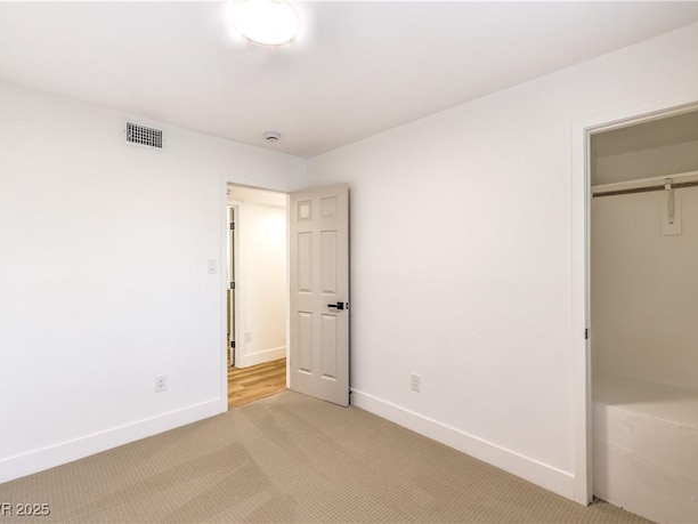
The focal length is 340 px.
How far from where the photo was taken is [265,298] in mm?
4641

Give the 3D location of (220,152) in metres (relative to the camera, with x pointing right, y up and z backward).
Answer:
(-1.12, 0.96, -2.99)

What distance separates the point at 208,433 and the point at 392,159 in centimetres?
262

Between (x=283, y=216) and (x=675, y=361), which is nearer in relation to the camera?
(x=675, y=361)

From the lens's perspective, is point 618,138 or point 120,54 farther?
point 618,138

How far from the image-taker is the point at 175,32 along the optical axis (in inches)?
63.6

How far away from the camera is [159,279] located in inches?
104

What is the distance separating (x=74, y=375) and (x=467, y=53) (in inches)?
122

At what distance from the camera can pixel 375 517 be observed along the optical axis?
1.77m

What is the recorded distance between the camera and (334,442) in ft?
8.20

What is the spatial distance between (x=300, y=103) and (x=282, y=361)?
342 centimetres

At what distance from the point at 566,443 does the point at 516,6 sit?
7.30 feet

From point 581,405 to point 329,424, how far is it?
1.76m

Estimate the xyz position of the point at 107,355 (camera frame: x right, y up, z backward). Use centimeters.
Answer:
(-170, -66, -240)

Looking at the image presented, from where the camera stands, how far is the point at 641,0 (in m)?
1.45

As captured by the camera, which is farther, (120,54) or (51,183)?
(51,183)

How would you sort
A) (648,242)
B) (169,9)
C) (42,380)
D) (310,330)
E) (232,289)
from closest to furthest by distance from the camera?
(169,9) → (42,380) → (648,242) → (310,330) → (232,289)

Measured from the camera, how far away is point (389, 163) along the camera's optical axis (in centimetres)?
288

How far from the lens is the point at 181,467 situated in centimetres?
218

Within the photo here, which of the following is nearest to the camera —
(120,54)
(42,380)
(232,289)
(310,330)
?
(120,54)

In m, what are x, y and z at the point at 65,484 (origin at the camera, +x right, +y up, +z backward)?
(-1.67, -1.31, -2.00)

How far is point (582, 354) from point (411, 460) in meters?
1.24

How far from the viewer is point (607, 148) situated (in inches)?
106
